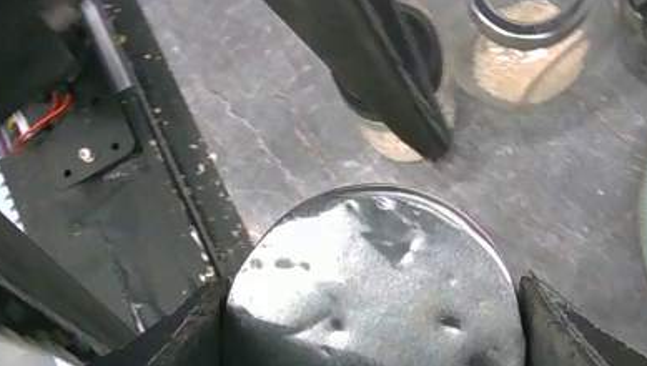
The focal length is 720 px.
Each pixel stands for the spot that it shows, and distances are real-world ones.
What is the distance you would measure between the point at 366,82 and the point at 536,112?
0.333 m

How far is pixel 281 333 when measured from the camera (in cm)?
13.0

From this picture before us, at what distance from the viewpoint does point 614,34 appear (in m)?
0.469

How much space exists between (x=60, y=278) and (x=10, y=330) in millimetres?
24

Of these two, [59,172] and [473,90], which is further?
[59,172]

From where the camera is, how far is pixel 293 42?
0.524m

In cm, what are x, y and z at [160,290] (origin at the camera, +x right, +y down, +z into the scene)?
(-11.1, 7.4, 50.2)

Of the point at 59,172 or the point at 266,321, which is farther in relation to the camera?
the point at 59,172

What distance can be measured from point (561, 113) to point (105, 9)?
13.72 inches

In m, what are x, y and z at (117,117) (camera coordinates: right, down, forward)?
(-0.148, -0.047, 0.536)

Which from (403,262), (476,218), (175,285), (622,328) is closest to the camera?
(403,262)

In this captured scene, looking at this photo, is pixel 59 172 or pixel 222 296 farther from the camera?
pixel 59 172

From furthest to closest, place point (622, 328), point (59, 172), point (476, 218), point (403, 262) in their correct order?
1. point (59, 172)
2. point (476, 218)
3. point (622, 328)
4. point (403, 262)

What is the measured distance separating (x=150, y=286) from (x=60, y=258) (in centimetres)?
7.2

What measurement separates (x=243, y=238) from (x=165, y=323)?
1.268 ft

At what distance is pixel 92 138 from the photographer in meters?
0.536

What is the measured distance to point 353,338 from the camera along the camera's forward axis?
5.02 inches

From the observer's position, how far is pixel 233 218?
1.665 ft

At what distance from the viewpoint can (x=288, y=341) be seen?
129 millimetres

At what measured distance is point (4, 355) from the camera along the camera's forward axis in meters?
0.526

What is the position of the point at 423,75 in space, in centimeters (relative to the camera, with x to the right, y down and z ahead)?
(2.2, -2.4, 15.9)

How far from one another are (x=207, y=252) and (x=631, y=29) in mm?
307

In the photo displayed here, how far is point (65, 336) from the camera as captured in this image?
0.439 ft
